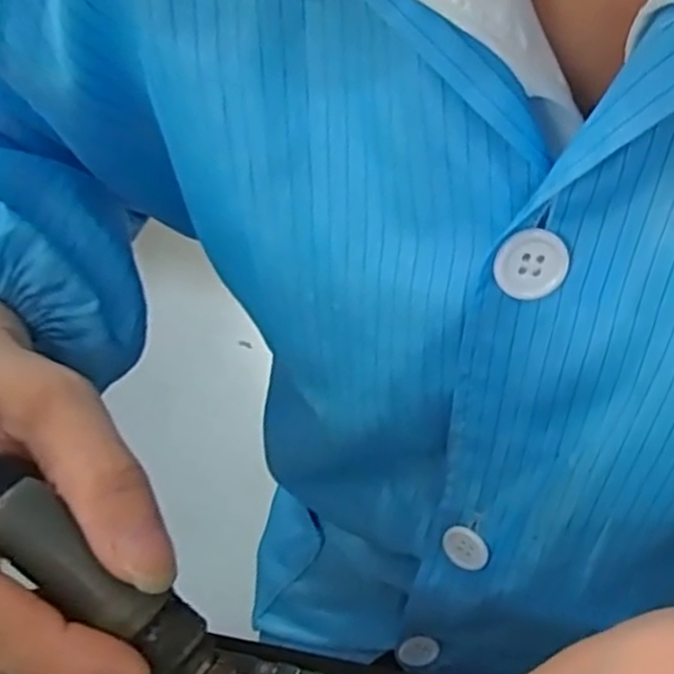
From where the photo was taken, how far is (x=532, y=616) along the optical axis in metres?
0.281

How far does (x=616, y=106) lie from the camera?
0.155 m

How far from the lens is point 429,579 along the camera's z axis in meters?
0.300

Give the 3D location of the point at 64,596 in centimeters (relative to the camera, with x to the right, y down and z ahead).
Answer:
(-6.1, 6.3, 18.7)

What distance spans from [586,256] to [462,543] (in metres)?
0.141

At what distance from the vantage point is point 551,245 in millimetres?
189

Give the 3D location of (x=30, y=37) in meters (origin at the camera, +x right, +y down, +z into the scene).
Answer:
(-0.079, -0.081, 0.239)

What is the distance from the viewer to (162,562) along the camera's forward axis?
18.9 centimetres

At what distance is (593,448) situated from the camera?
0.219 meters

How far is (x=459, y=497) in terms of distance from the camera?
0.888ft

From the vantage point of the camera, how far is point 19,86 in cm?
25.2

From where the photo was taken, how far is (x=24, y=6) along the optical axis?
0.234 m

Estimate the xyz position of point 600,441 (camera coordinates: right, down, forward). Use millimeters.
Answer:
(85, 34, 216)
